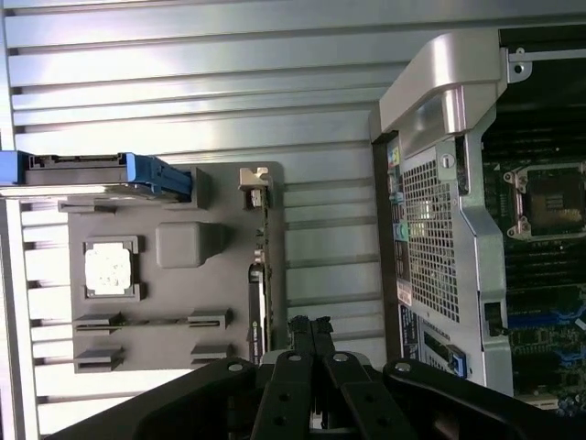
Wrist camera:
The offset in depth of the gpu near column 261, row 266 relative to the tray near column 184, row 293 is -6.5 cm.
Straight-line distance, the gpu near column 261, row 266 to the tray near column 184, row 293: 11.1 cm.
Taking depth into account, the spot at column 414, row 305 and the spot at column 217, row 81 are 29.2 cm apart.
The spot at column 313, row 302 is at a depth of 37.5 cm.
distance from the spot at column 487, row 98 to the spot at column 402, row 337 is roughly 23.9 cm
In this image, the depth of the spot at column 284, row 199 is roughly 37.3 cm.
